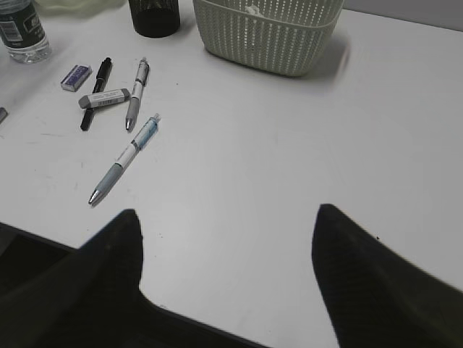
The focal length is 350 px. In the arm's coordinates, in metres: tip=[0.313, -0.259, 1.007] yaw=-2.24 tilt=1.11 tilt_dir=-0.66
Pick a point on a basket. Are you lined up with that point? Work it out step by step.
Basket: at (278, 36)
Spot straight below the gripper: below the picture
Error right in the picture ≈ 0.067 m
Error up in the picture ≈ 0.359 m
Picture right, in the arm's axes = (cos(yaw), sin(yaw)) = (cos(-2.24), sin(-2.24)) = (-0.620, -0.784)
Picture up, in the arm's axes = (-sin(yaw), cos(yaw)) = (0.784, -0.620)
Move = error right × picture right + error up × picture up = 0.067 × (-0.620, -0.784) + 0.359 × (0.784, -0.620) = (0.240, -0.275) m
Target = tip + move = (0.313, -0.259) + (0.240, -0.275) = (0.553, -0.534) m
Distance to move = √(0.240² + (-0.275)²) = 0.365 m
Lined up (within 0.02 m)? 0.365 ≥ 0.02, so no
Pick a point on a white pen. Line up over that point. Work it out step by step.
White pen: at (143, 68)
Spot straight below the gripper: below the picture
Error right in the picture ≈ -0.120 m
Error up in the picture ≈ 0.366 m
Picture right, in the arm's axes = (cos(yaw), sin(yaw)) = (cos(-2.24), sin(-2.24)) = (-0.620, -0.784)
Picture up, in the arm's axes = (-sin(yaw), cos(yaw)) = (0.784, -0.620)
Move = error right × picture right + error up × picture up = -0.120 × (-0.620, -0.784) + 0.366 × (0.784, -0.620) = (0.361, -0.133) m
Target = tip + move = (0.313, -0.259) + (0.361, -0.133) = (0.674, -0.392) m
Distance to move = √(0.361² + (-0.133)²) = 0.385 m
Already lined up (within 0.02 m)? 0.385 ≥ 0.02, so no
